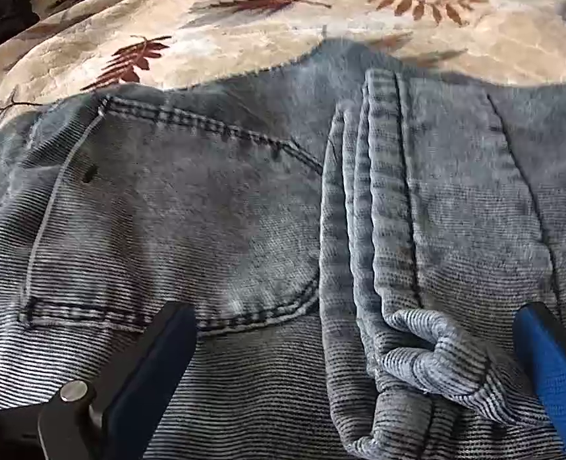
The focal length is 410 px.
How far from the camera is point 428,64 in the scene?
0.249 m

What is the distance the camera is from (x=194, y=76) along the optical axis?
0.274m

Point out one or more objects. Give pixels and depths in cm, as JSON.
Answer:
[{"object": "bunched hem", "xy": [433, 353], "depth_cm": 9.1}, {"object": "leaf-patterned blanket", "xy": [420, 3], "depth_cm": 32.1}]

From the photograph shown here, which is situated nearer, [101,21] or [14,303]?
[14,303]

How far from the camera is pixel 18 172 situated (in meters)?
0.148

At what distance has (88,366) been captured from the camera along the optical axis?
10.6 cm

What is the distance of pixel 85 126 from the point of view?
166 mm

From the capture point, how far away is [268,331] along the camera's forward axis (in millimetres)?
124

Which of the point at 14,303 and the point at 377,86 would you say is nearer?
the point at 14,303

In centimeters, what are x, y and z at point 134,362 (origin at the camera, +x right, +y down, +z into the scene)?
(-3.7, 3.2, 9.1)

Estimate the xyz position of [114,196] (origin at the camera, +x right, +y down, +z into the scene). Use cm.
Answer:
(-6.5, -1.1, 14.6)

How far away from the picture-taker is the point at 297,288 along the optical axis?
0.436ft

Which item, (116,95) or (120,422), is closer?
(120,422)

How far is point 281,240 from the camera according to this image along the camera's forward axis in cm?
14.7

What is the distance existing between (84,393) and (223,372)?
4.2 centimetres

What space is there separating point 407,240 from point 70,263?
114mm

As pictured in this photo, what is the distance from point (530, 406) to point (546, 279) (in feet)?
0.173

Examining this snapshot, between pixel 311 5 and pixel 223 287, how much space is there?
12.42 inches
